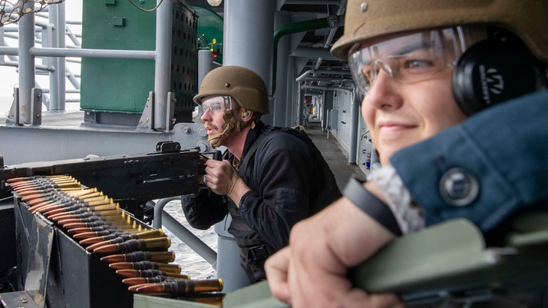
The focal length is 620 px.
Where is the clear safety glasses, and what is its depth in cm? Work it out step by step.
Pixel: (407, 57)
Edge pixels: (351, 69), (465, 43)
Span in the image = sqrt((465 - 351)**2 + (69 - 43)**2) = 117 px
True span ~ 15.1 cm
Distance = focal length * true span / span in the image = 620 * 15.1 / 117 = 80.0 cm
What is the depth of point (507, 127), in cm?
55.9
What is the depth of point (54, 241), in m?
1.107
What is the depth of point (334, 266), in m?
0.595
